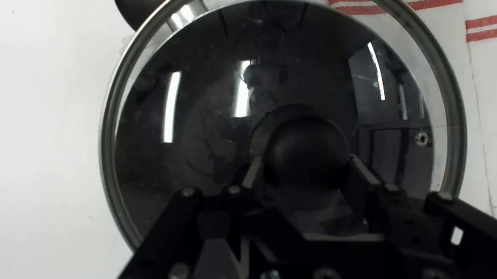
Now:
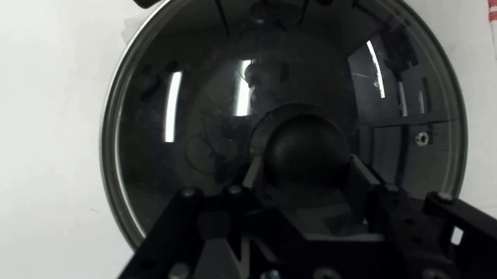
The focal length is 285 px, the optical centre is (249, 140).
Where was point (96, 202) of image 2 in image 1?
[93, 210]
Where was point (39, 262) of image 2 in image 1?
[37, 266]
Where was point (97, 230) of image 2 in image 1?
[93, 236]
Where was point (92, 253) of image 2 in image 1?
[89, 258]
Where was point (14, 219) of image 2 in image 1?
[15, 225]
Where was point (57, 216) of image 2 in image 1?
[56, 222]
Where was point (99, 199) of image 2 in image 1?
[96, 207]
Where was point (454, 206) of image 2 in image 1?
on the gripper
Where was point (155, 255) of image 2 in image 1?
on the gripper
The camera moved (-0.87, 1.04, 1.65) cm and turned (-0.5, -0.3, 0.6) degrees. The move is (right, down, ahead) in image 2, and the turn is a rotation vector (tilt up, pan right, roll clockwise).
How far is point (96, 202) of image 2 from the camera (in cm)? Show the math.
Same point in image 1: (93, 210)
Lens distortion: small
Corrected for the turn = (93, 210) rotated by (0.5, 0.3, -0.6) degrees = (96, 209)
Shift in y = 209 − 202 = 7 px, too small to triangulate
Depth ≈ 30.9 cm
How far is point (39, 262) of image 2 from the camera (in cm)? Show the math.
Same point in image 1: (37, 266)
Lens distortion: small
Corrected for the turn = (37, 266) rotated by (0.5, 0.3, -0.6) degrees = (41, 265)
Shift in y = 265 − 262 = 3 px, too small to triangulate
Depth ≈ 31.2 cm
